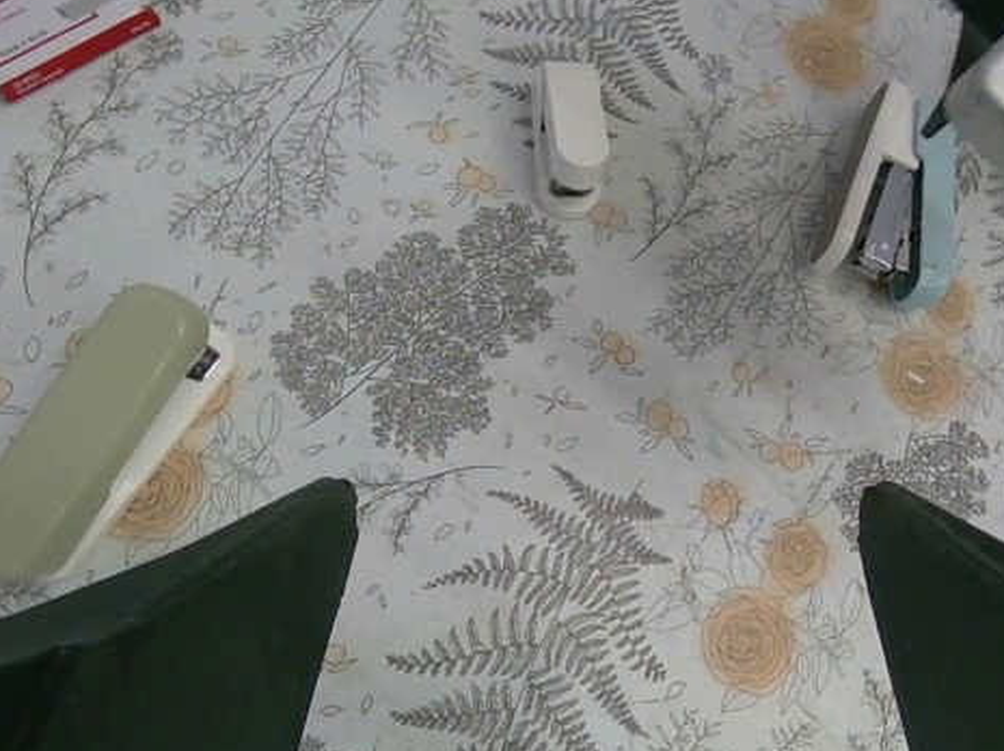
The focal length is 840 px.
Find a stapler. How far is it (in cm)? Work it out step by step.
Pixel: (150, 367)
Edges: (39, 404), (143, 482)
Apparent span = √((143 − 39)² + (482 − 404)²) = 130 px
Real span ≈ 4.5 cm
Distance from the camera = focal length × real span / apparent span = 840 × 4.5 / 130 = 29.1 cm
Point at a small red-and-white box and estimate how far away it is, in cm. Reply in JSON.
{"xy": [39, 29], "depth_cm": 33.1}
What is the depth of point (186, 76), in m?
0.351
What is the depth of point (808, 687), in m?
0.340
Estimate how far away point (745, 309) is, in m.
0.379
